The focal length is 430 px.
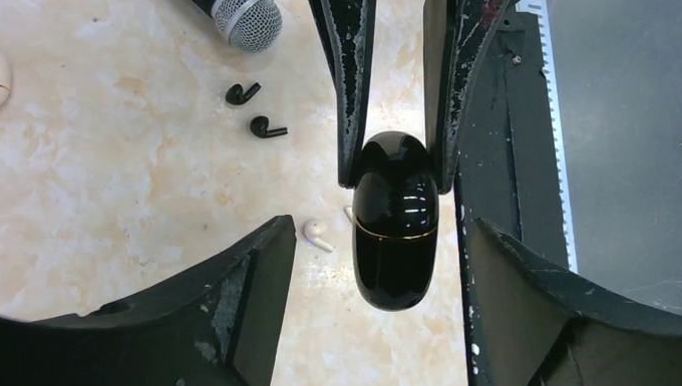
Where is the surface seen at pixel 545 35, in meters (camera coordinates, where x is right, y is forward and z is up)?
(0.226, 0.454, 0.174)

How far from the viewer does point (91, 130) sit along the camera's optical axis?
13.35 inches

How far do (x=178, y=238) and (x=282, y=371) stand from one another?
13.2cm

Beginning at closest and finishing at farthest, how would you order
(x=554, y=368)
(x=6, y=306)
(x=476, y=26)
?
1. (x=554, y=368)
2. (x=476, y=26)
3. (x=6, y=306)

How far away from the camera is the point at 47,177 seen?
1.078 feet

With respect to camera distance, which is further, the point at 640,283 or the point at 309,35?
the point at 640,283

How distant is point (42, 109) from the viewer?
0.333 meters

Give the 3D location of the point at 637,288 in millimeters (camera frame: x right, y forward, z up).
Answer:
(320, 443, -103)

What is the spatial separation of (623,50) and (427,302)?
385 mm

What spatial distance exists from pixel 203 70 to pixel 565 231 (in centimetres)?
37.7

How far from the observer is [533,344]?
85 mm

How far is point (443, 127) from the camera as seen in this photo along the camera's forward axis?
112mm

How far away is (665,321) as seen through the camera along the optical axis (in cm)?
6.3

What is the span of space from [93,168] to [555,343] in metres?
0.346

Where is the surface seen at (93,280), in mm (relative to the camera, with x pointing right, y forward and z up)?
(-176, 328, -62)

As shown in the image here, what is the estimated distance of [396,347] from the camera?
377 millimetres

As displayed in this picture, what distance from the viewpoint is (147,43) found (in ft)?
1.168

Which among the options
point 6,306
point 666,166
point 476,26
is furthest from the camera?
point 666,166

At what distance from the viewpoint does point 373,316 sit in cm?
37.5

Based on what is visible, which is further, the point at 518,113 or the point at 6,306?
the point at 518,113

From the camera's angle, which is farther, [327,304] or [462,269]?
[462,269]

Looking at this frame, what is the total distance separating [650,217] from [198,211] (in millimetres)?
473

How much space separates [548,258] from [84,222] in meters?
0.405
